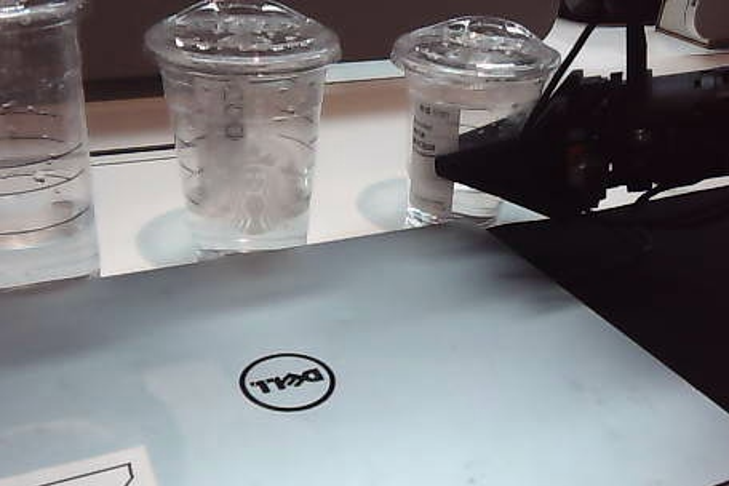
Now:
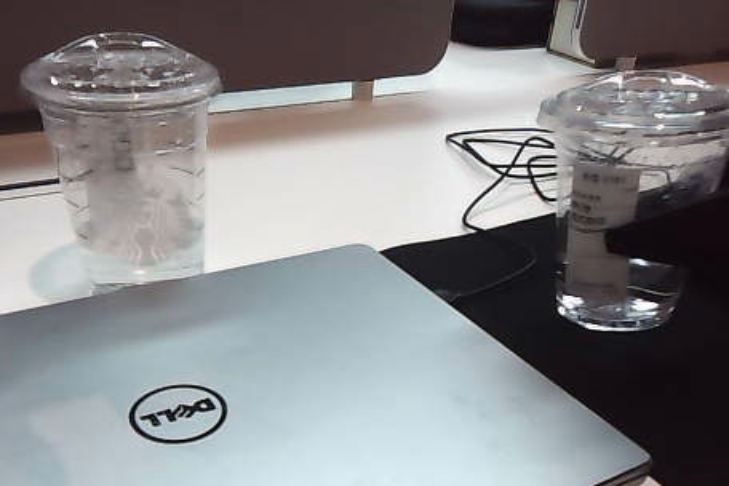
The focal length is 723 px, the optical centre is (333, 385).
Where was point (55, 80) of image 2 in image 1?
[179, 42]
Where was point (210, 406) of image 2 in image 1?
[318, 377]
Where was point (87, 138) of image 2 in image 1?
[204, 102]
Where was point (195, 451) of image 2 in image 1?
[305, 420]
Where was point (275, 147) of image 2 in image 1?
[375, 120]
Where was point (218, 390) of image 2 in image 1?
[326, 361]
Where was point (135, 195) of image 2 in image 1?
[249, 162]
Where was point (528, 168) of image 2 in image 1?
hidden
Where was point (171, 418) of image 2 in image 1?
[280, 386]
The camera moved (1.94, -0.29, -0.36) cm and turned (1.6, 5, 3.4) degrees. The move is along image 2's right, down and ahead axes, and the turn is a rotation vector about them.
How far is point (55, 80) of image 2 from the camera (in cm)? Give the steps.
Match in image 1: (179, 42)
Lens distortion: small
Without the rotation = (179, 42) rotated by (-1.6, -5, -3.4) degrees = (94, 70)
Disparity in x = 94 − 55 = 39 px
Pixels from centre = 94 − 333 = -239 px
Depth = (focal length × move right − pixels from centre × move ahead) / disparity = (723 × 1.94 − (-239) × (-0.36)) / 39 = (1402.62 − 86.04) / 39 = 1316.58 / 39 = 33.8 cm
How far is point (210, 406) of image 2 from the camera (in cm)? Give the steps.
Match in image 1: (318, 377)
Lens distortion: small
Without the rotation = (318, 377) rotated by (-1.6, -5, -3.4) degrees = (255, 400)
Disparity in x = 255 − 210 = 45 px
Pixels from centre = 255 − 333 = -78 px
Depth = (focal length × move right − pixels from centre × move ahead) / disparity = (723 × 1.94 − (-78) × (-0.36)) / 45 = (1402.62 − 28.08) / 45 = 1374.54 / 45 = 30.5 cm
